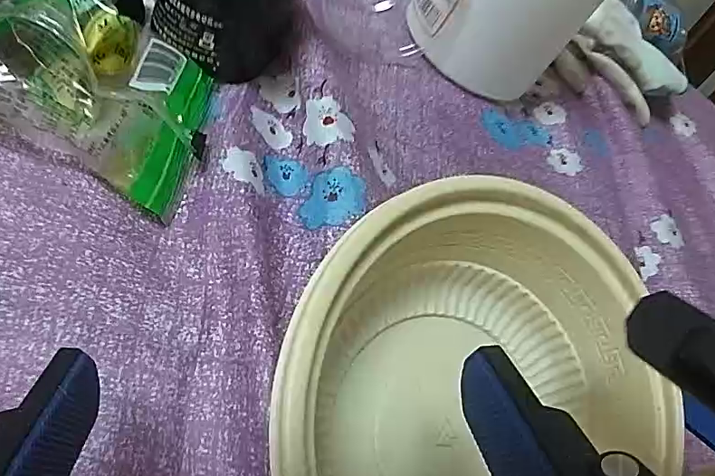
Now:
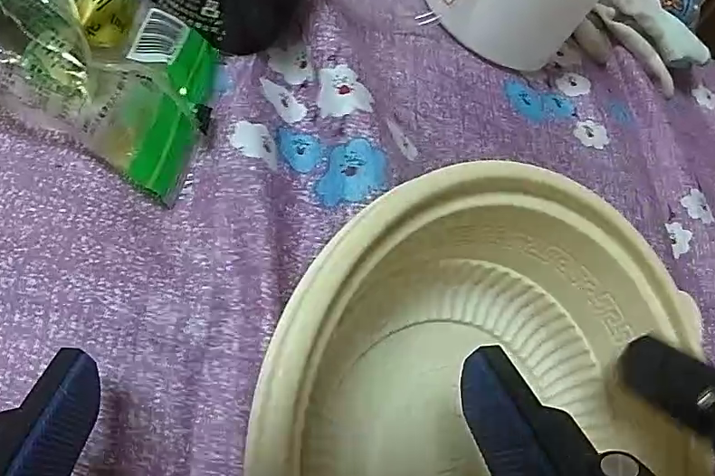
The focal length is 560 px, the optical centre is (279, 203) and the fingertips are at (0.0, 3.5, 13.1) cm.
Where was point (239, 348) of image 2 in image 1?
[226, 353]
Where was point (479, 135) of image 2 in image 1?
[455, 162]
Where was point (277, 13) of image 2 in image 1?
[269, 46]
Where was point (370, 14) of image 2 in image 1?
[356, 45]
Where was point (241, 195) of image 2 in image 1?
[231, 215]
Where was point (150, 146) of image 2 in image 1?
[149, 169]
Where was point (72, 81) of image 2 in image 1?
[80, 108]
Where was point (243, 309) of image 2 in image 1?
[230, 318]
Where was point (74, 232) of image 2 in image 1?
[79, 245]
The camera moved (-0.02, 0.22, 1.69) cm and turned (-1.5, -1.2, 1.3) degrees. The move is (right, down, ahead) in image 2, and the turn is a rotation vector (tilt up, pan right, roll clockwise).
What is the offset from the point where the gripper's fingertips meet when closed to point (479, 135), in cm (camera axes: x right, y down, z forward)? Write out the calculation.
Match in image 1: (455, 162)
Lens distortion: too large to triangulate
Depth ~ 23.1 cm
Right of the camera ~ 8.7 cm
Down from the camera ~ -2.9 cm
Offset = (right, down, depth) - fingertips = (8.7, -2.9, 23.1) - (0.0, 3.5, 13.1) = (8.7, -6.4, 10.0) cm
Between the fingers? no
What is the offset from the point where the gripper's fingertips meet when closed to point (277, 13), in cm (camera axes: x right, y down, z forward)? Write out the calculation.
Match in image 1: (269, 46)
Lens distortion: too large to triangulate
Depth ~ 20.1 cm
Right of the camera ~ -0.1 cm
Down from the camera ~ -7.1 cm
Offset = (right, down, depth) - fingertips = (-0.1, -7.1, 20.1) - (0.0, 3.5, 13.1) = (-0.1, -10.6, 7.0) cm
Between the fingers? no
